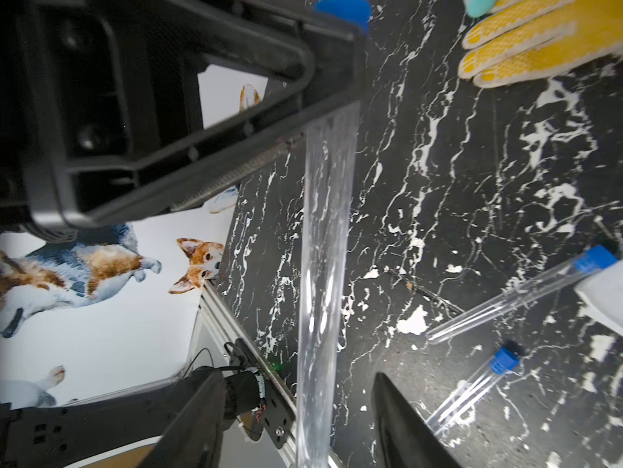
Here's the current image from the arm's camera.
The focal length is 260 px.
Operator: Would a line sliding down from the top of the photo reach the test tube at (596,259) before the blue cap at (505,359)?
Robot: yes
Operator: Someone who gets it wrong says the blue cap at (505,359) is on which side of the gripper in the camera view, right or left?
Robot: left
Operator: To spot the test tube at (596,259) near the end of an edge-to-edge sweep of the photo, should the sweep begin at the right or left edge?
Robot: left
